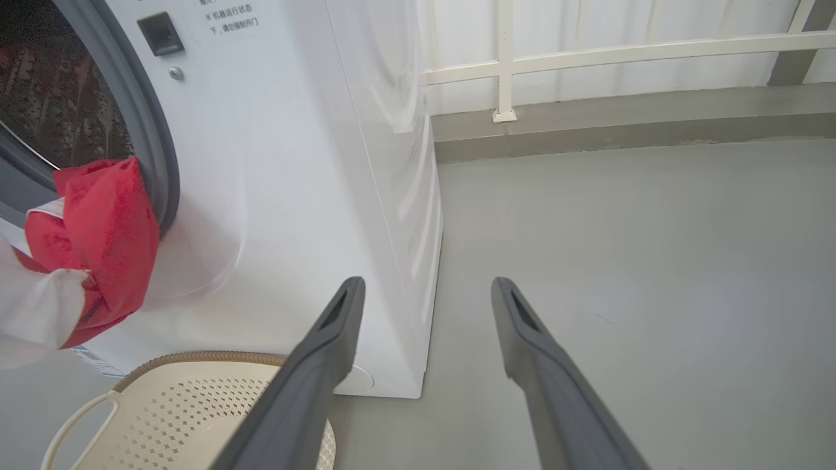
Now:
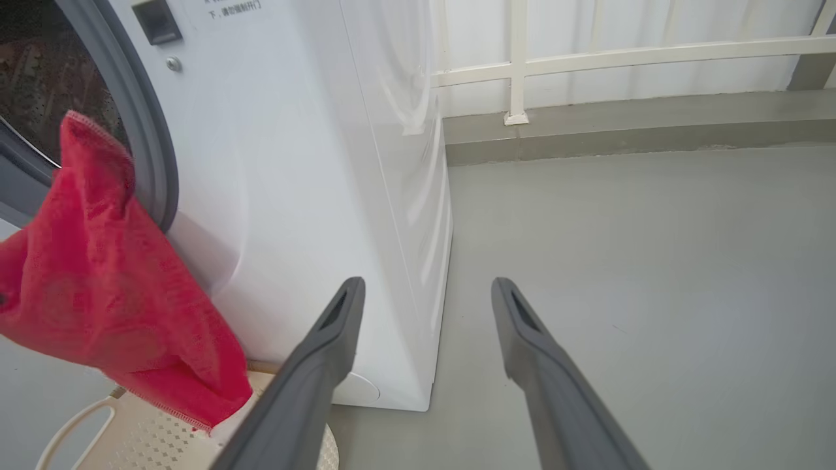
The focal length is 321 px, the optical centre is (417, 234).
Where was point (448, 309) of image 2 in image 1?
[439, 301]
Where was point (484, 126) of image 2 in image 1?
[473, 123]
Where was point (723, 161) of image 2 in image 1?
[705, 156]
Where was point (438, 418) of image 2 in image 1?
[431, 405]
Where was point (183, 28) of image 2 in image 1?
[186, 41]
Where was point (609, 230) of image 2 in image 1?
[593, 223]
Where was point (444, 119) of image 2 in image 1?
[433, 117]
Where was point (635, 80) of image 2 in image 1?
[620, 77]
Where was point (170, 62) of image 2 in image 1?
[172, 72]
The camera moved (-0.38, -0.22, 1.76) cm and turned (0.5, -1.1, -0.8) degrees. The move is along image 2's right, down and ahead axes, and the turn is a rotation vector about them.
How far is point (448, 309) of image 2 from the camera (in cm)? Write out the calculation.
In image 1: (439, 301)
Lens distortion: small
Without the rotation = (439, 301) rotated by (-0.5, 1.1, 0.8) degrees = (444, 304)
Disparity in y = 304 − 309 = -5 px, too small to triangulate
Depth by eye ≈ 55.8 cm
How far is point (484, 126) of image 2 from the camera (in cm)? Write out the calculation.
In image 1: (473, 123)
Lens distortion: small
Without the rotation = (473, 123) rotated by (-0.5, 1.1, 0.8) degrees = (481, 127)
Disparity in x = 481 − 484 = -3 px, too small to triangulate
Depth by eye ≈ 98.6 cm
